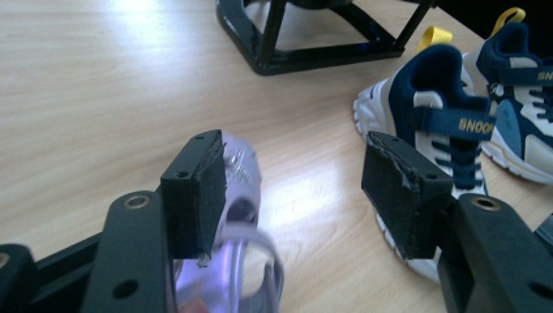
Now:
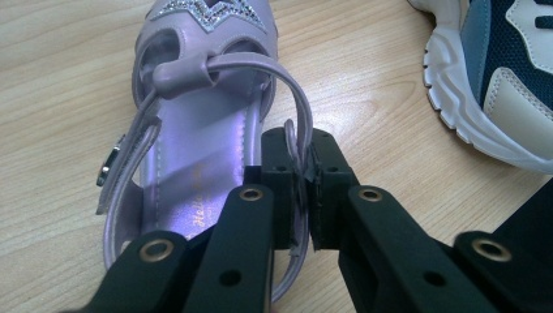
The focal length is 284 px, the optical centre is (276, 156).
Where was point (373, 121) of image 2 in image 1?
[332, 241]
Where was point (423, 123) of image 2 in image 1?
[371, 242]
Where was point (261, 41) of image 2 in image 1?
[249, 195]
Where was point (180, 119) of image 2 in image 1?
hidden
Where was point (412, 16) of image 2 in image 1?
[367, 151]
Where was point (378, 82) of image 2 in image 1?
[338, 207]
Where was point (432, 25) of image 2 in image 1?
hidden
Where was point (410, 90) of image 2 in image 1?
[362, 214]
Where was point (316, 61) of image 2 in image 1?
[290, 191]
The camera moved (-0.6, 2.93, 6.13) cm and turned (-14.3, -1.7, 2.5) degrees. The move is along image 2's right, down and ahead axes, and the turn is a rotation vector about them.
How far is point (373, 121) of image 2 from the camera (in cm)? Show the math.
Same point in image 1: (332, 241)
Lens distortion: small
With the camera's turn undone = (332, 241) rotated by (14.3, 1.7, -2.5) degrees = (340, 165)
Shift in y = 165 - 121 = 44 px
Pixels from centre = 165 - 156 = 9 px
Depth = (focal length · move down - pixels from centre · move ahead) / shift = (284 · 2.93 - 9 · 6.13) / 44 = (832.12 - 55.17) / 44 = 776.95 / 44 = 17.7 cm
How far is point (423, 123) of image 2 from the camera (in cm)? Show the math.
Same point in image 1: (371, 242)
Lens distortion: small
With the camera's turn undone = (371, 242) rotated by (14.3, 1.7, -2.5) degrees = (378, 165)
Shift in x = 378 - 423 = -45 px
Pixels from centre = 378 - 276 = 102 px
Depth = (focal length · move right - pixels from centre · move ahead) / shift = (284 · (-0.6) - 102 · 6.13) / (-45) = (-170.4 - 625.26) / (-45) = -795.66 / (-45) = 17.7 cm
